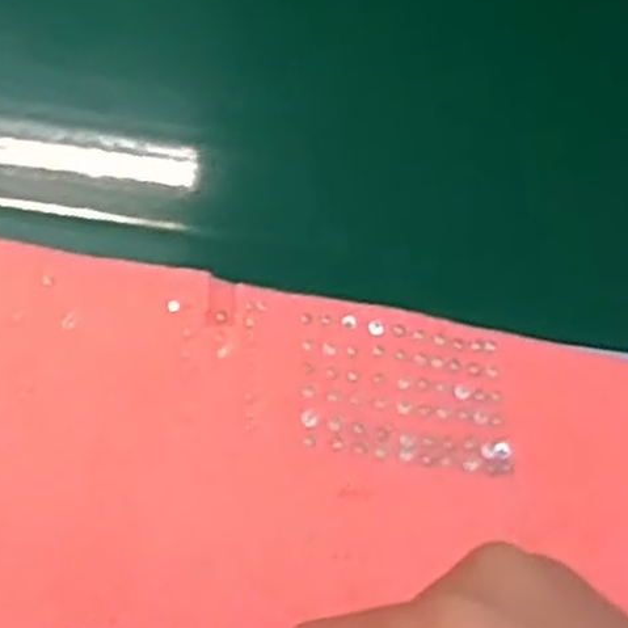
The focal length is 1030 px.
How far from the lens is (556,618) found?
0.782ft

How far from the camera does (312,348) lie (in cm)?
40.6

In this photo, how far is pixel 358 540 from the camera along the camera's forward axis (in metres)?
0.370

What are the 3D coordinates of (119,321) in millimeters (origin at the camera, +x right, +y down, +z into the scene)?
(-74, 3, 389)

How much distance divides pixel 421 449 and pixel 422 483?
0.013 m

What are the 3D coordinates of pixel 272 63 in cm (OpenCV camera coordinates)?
(-3.8, -23.1, 92.8)

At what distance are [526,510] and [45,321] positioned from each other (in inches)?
7.37

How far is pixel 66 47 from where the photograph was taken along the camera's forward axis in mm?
925

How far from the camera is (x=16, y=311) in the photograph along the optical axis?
384 mm

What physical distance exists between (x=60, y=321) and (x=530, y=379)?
0.181 meters

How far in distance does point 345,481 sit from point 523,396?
0.262 ft

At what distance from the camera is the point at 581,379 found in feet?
1.389

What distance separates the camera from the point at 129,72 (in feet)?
3.060

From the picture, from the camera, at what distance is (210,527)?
358mm

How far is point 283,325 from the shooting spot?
1.340 ft

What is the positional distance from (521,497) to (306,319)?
100 mm

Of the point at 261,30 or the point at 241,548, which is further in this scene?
the point at 261,30

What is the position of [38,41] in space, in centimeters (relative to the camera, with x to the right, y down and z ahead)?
(-25.9, -25.6, 92.1)

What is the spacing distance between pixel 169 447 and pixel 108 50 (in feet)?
2.126
